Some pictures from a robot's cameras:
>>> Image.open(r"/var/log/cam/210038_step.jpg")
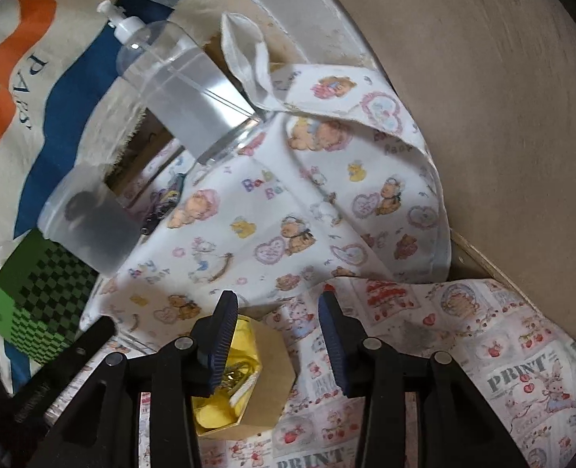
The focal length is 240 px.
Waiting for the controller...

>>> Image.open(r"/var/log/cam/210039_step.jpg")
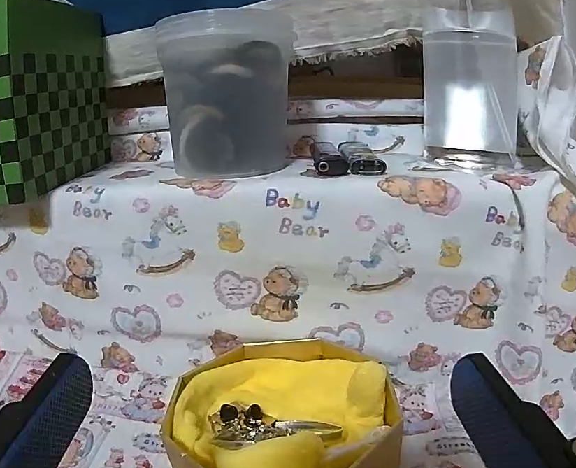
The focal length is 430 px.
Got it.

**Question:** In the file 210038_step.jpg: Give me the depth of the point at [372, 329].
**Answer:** 186 millimetres.

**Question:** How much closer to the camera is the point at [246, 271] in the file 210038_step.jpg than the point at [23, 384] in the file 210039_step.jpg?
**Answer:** 46 millimetres.

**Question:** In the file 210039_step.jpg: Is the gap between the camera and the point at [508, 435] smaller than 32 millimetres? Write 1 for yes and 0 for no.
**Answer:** 0

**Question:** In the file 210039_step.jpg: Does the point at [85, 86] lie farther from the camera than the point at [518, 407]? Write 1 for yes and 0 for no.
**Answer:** 1

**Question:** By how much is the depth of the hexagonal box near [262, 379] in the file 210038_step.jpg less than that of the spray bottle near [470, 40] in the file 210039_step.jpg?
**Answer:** 104 millimetres.

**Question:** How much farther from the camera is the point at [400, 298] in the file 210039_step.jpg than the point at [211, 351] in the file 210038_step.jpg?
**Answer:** 184 millimetres.

